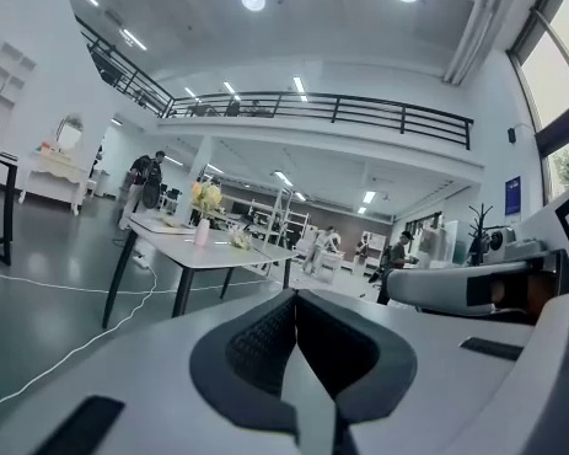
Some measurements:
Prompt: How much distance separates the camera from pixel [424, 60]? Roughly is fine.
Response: 92 in.

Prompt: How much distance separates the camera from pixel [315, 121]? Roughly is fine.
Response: 121 in.

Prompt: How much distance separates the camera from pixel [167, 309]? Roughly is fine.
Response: 53 in.

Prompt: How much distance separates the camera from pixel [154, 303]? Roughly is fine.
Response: 52 in.

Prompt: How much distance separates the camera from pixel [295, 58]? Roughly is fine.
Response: 136 in.

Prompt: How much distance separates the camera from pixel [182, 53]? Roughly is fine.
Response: 167 in.

